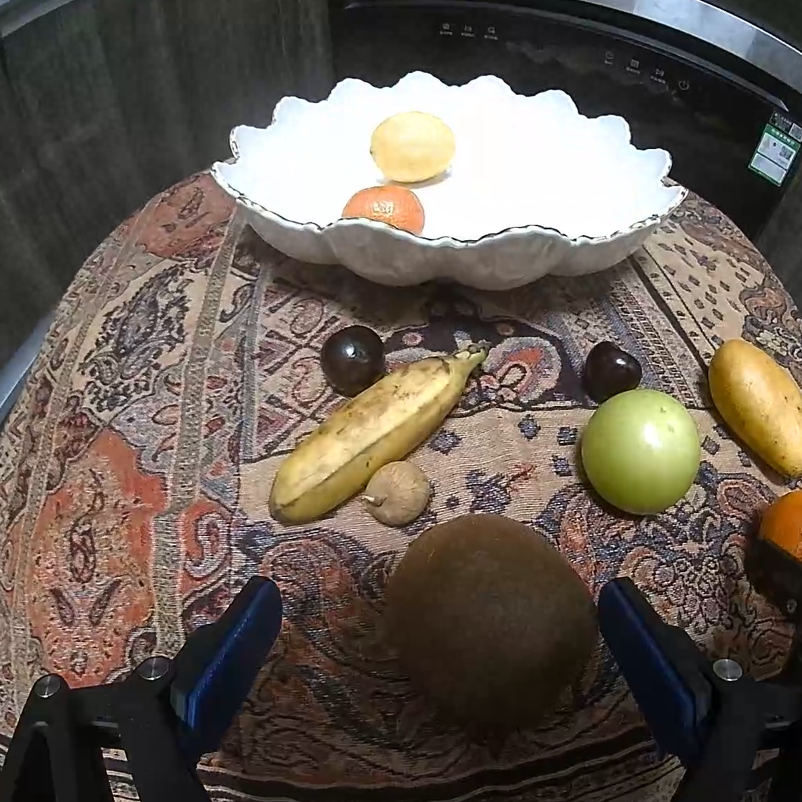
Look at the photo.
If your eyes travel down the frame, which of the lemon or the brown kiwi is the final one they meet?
the brown kiwi
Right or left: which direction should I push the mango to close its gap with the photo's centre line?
left
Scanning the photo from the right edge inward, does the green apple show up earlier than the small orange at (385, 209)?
yes
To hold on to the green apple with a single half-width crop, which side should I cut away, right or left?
left
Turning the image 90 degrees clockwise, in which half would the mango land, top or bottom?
bottom
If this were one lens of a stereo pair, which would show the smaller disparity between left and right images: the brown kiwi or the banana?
the banana
